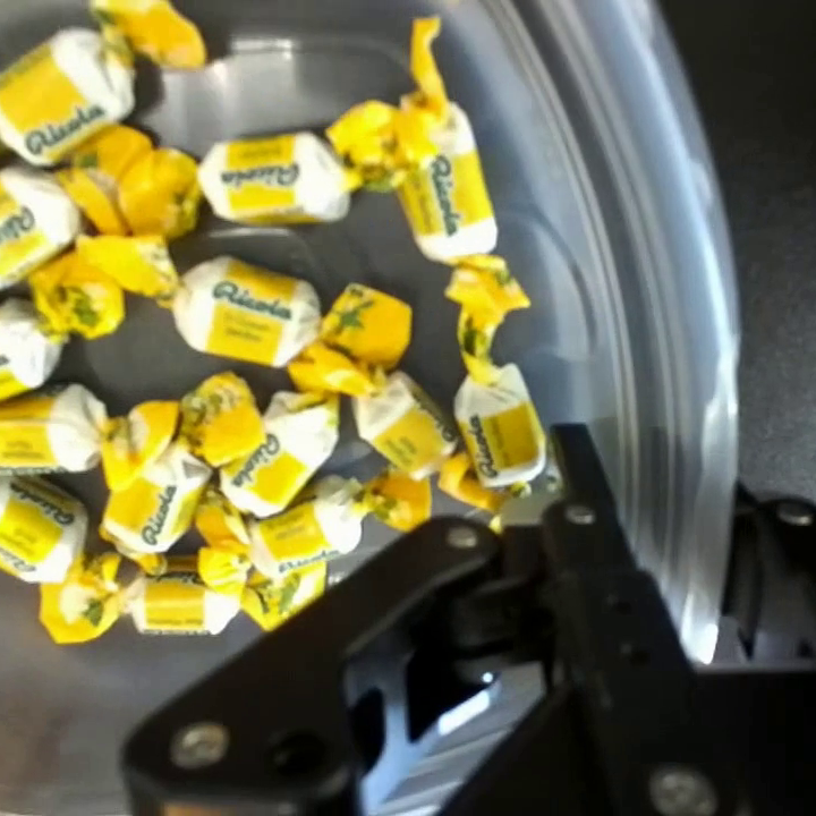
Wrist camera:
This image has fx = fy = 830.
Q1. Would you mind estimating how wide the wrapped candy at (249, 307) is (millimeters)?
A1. 20 mm

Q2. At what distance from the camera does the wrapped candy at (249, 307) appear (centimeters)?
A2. 16.8 cm

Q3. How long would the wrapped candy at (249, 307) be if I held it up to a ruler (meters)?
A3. 0.029 m

